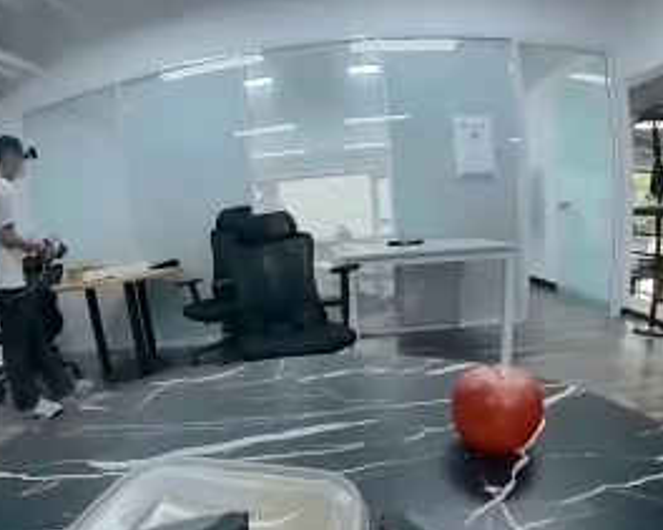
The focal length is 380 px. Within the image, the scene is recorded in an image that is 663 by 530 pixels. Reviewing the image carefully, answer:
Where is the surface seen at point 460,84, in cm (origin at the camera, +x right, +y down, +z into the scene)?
(105.9, -150.5, 299.9)

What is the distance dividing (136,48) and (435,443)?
3.821 metres

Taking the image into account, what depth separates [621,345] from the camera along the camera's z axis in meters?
2.435

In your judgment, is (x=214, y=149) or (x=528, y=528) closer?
(x=528, y=528)

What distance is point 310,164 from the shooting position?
3061 mm

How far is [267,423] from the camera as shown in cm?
39.6

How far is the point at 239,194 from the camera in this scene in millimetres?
3075

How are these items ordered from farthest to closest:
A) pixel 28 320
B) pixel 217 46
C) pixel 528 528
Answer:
1. pixel 217 46
2. pixel 28 320
3. pixel 528 528

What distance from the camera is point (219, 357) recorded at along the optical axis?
287.5 centimetres

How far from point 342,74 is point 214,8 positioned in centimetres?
124.3

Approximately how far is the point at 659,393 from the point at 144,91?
4.283 meters

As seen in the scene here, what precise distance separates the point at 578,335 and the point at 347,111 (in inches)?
100.68

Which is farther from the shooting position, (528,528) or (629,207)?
(629,207)

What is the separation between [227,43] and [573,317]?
12.570ft

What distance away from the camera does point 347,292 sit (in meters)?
1.838

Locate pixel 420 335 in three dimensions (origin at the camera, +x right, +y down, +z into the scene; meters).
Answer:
(0.737, 0.566, 3.040)

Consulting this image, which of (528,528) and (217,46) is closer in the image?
(528,528)

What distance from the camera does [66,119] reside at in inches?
118.99

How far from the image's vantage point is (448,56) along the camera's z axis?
2.979m

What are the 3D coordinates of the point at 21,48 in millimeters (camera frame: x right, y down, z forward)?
(-2998, -2285, 2950)

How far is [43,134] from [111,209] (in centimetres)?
108.9

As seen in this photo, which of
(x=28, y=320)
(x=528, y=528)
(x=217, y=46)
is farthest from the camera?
(x=217, y=46)

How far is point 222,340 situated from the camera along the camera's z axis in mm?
3084
